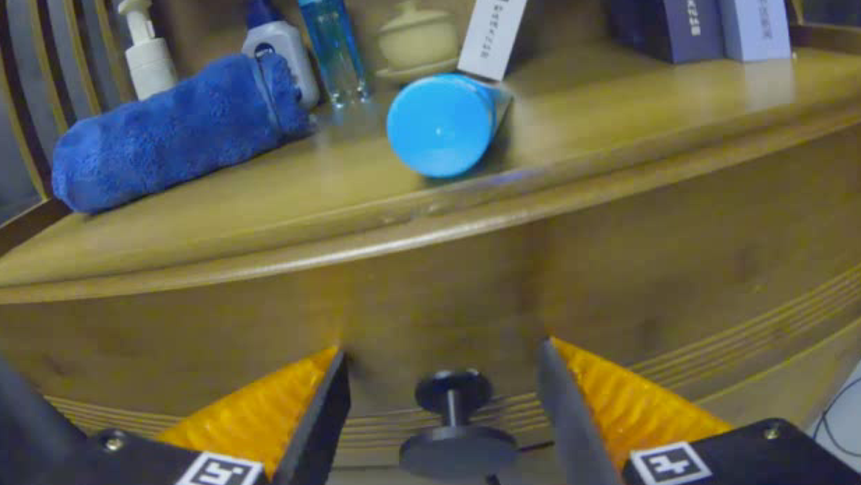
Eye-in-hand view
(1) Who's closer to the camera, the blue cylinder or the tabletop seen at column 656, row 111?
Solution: The blue cylinder is closer to the camera.
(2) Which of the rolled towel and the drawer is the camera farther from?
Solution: Farther: the rolled towel
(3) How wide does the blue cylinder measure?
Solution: Just about 1.3 in.
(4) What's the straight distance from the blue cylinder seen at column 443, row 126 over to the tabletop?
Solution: Approximately 3.4 in.
